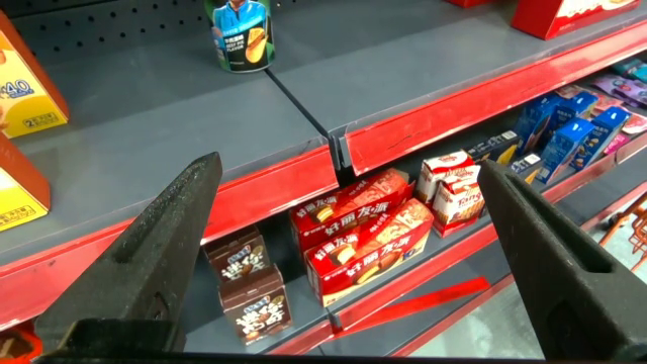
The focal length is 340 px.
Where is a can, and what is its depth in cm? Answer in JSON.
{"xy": [241, 19], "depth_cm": 34.1}
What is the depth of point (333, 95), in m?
0.345
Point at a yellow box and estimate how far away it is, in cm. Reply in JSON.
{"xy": [32, 104], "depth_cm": 30.1}
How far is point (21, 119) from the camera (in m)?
0.305
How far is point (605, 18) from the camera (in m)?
0.459
